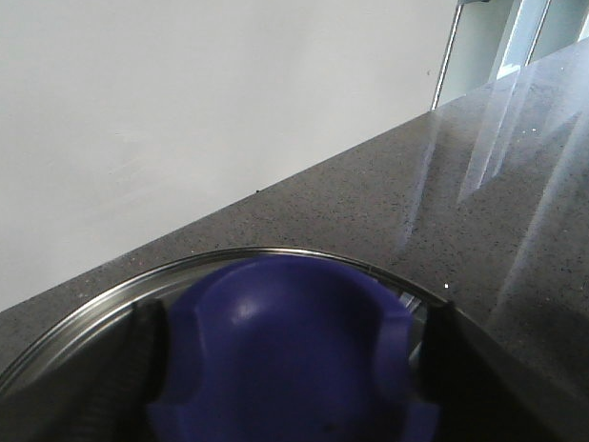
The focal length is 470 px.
closest to cam between the blue knob at pixel (288, 363) and the spot at (567, 172)? Format: JSON
Answer:
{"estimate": "blue knob at pixel (288, 363)"}
closest to cam between the spot at (364, 50) and the spot at (365, 307)? Format: JSON
Answer:
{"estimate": "spot at (365, 307)"}
closest to cam between the spot at (267, 208) and the spot at (203, 337)? Format: JSON
Answer:
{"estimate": "spot at (203, 337)"}
The spot at (205, 246) — depth? Report lengths in centimeters. Format: JSON
Answer:
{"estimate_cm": 41.8}
Please report the distance between the lens and the spot at (213, 234). Report lengths in centimeters. Format: JSON
Answer:
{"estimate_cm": 43.1}
How far is the blue knob at pixel (288, 363) to the spot at (567, 172)? Report lengths in centimeters. Format: JSON
Answer:
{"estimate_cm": 59.8}
How far is the spot at (365, 307) located from the spot at (364, 50)? Report lengths in centimeters. Format: JSON
Answer:
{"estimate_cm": 46.3}
